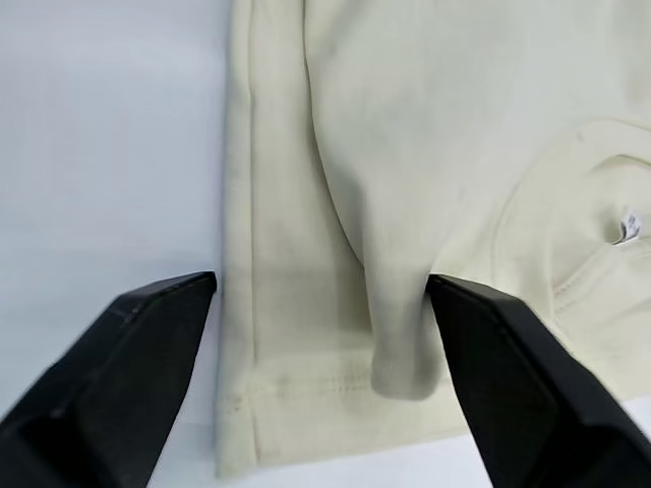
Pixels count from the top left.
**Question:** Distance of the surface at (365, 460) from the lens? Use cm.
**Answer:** 10.1 centimeters

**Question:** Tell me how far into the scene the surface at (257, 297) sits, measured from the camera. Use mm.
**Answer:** 94 millimeters

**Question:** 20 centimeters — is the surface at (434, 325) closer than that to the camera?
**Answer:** Yes

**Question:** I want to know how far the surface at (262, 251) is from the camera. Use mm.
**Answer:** 95 millimeters

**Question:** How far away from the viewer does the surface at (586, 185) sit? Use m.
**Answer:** 0.130 meters

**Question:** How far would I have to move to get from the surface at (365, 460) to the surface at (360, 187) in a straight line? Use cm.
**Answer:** 8.8 centimeters

